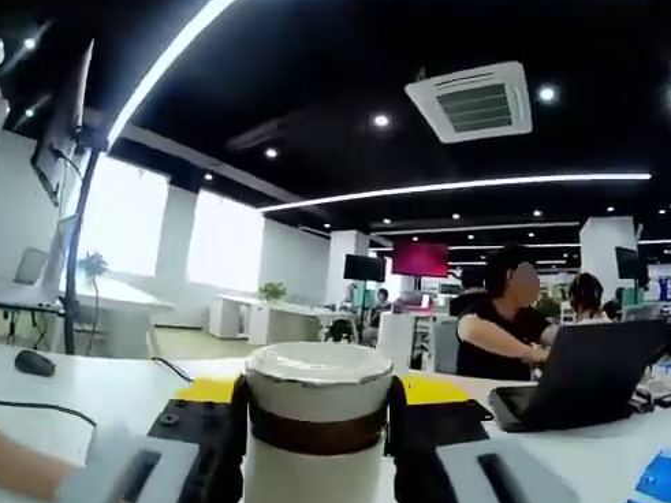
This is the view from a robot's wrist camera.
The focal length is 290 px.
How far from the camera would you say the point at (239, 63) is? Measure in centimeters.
221
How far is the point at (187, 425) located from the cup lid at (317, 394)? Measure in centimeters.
4
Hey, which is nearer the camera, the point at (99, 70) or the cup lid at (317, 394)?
cup lid at (317, 394)
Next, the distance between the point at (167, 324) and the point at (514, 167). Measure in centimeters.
580
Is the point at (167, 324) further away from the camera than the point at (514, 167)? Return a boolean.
True
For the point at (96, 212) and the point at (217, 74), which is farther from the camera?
point at (96, 212)
